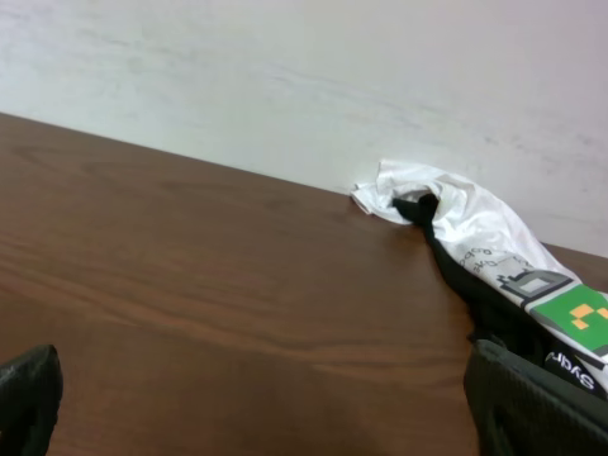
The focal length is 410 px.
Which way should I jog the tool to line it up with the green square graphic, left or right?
Right
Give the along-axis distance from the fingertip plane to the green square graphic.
Approx. 19.5 cm
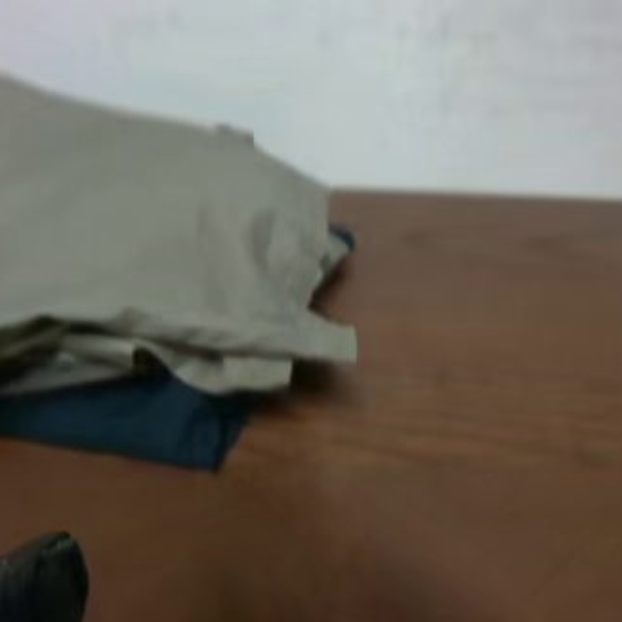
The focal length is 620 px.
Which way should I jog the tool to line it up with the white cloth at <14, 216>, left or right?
Left
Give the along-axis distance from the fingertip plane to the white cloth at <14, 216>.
Approx. 24.5 cm
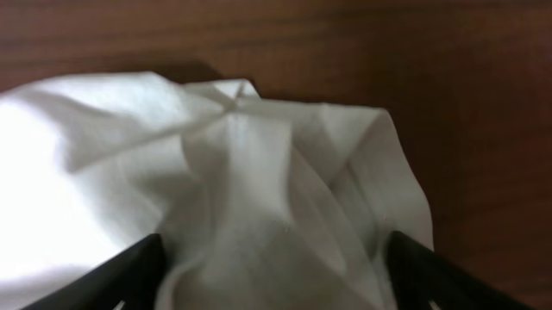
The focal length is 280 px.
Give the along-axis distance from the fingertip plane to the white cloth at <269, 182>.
Approx. 0.7 cm
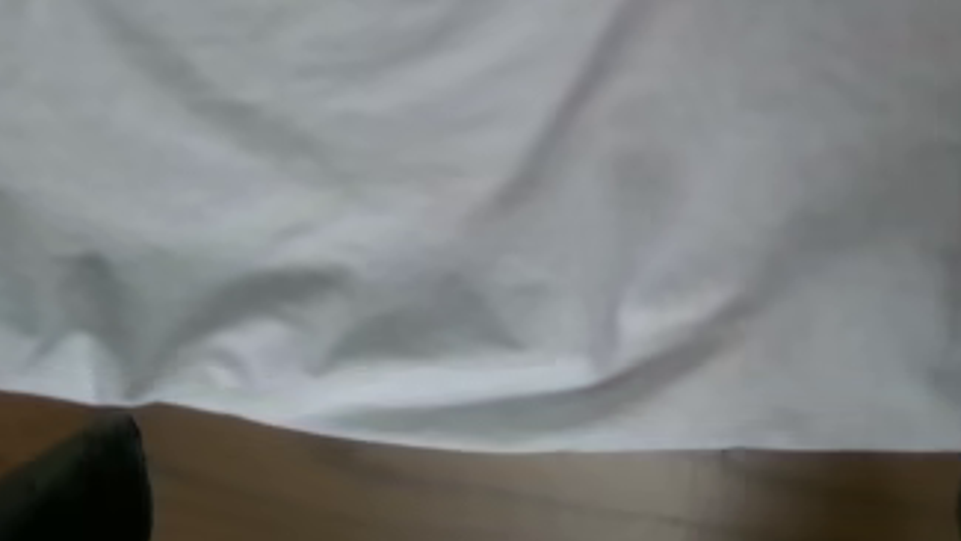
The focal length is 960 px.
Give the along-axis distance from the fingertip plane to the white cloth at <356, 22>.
Approx. 20.7 cm
